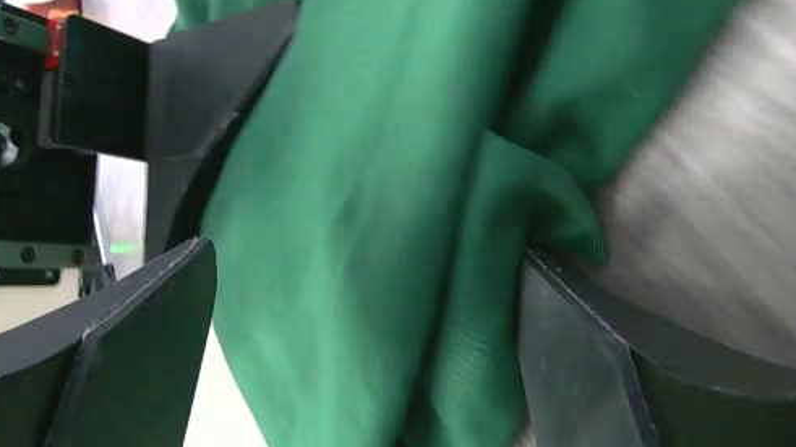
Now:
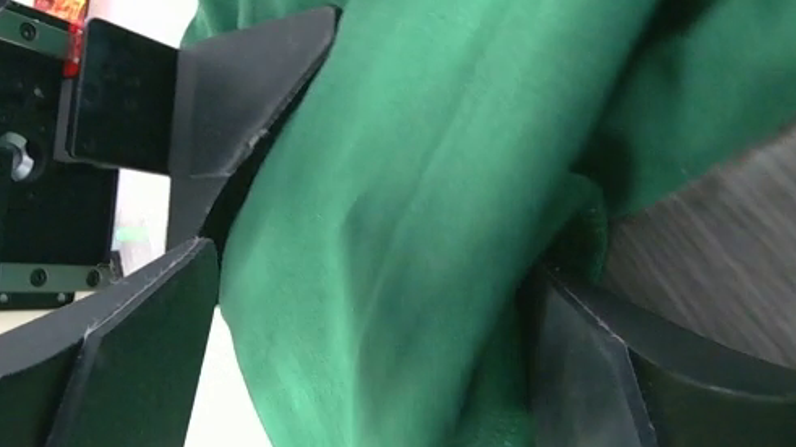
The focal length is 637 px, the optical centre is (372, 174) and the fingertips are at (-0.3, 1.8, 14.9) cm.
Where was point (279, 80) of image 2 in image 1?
[247, 67]
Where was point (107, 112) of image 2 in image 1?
[86, 101]
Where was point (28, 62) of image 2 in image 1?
[10, 55]
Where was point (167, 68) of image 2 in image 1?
[141, 60]
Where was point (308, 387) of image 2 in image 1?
[279, 338]
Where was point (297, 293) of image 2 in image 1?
[267, 260]
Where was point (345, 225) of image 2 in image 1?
[311, 199]
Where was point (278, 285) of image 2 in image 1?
[249, 253]
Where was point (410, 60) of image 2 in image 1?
[357, 43]
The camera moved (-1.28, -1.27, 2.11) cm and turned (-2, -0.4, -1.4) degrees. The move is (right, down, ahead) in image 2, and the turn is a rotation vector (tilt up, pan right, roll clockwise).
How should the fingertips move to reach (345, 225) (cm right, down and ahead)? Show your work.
Match in image 1: (311, 199)
Lens distortion: small
Corrected for the turn = (311, 199) rotated by (2, 0.4, 1.4) degrees = (315, 175)
Disparity in y = 175 - 225 = -50 px
Pixels from centre = 175 - 174 = 1 px
Depth = (focal length * move down - pixels from centre * move ahead) / disparity = (637 * (-1.27) - 1 * 2.11) / (-50) = (-808.99 - 2.11) / (-50) = -811.1 / (-50) = 16.2 cm
Right of the camera = (x - centre x) * depth / focal length = (345 - 372) * 16.2 / 637 = -0.7 cm
Down from the camera = (y - centre y) * depth / focal length = (225 - 174) * 16.2 / 637 = 1.3 cm
From the fingertips = (right, down, depth) - fingertips = (-0.7, 1.3, 16.2) - (-0.3, 1.8, 14.9) = (-0.4, -0.5, 1.3) cm
Between the fingers? maybe
